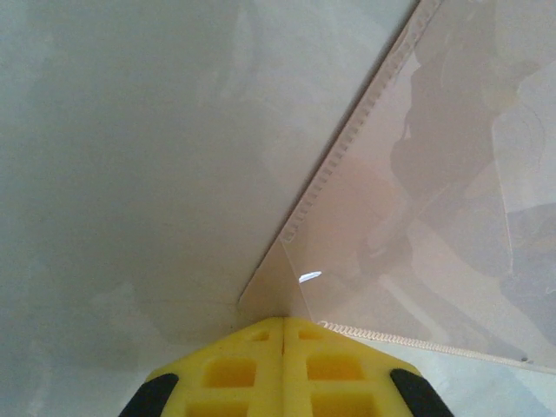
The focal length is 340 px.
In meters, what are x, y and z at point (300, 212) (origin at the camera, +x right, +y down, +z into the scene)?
(0.005, 0.001, 0.076)

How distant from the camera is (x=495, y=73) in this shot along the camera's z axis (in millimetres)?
74

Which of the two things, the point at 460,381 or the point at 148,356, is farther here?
the point at 460,381

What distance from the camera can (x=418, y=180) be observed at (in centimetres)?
8.2

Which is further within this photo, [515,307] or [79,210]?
[515,307]

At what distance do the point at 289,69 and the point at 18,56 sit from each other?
4.1cm

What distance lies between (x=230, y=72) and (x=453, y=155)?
0.06 metres

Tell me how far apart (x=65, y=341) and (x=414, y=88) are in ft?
0.30

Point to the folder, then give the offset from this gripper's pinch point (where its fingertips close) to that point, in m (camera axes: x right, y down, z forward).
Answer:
(417, 218), offset (0.035, -0.032, -0.005)

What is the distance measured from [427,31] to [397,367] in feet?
0.21

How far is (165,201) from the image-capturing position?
6.5cm

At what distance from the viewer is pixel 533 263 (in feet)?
0.39

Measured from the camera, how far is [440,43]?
0.07 m

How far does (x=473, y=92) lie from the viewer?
0.246 ft

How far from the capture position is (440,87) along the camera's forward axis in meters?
0.07

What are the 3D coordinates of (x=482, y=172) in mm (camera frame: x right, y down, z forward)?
(53, -9, 88)

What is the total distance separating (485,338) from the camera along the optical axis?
0.441 feet

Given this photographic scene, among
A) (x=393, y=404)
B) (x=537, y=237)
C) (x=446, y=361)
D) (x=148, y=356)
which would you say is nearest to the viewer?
(x=393, y=404)
